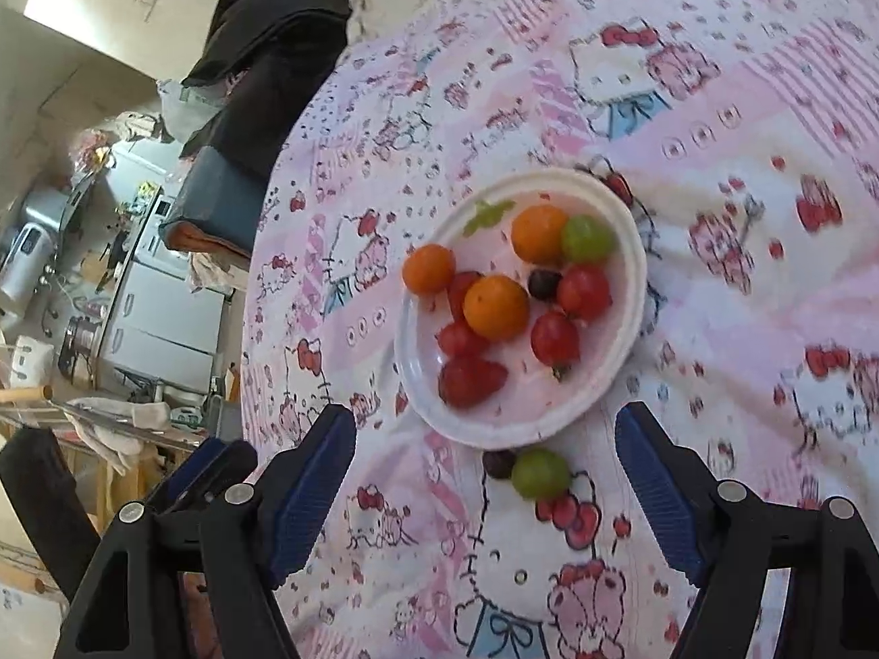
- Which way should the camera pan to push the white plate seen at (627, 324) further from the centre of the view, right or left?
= left
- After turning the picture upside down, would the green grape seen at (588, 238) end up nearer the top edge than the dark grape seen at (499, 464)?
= no
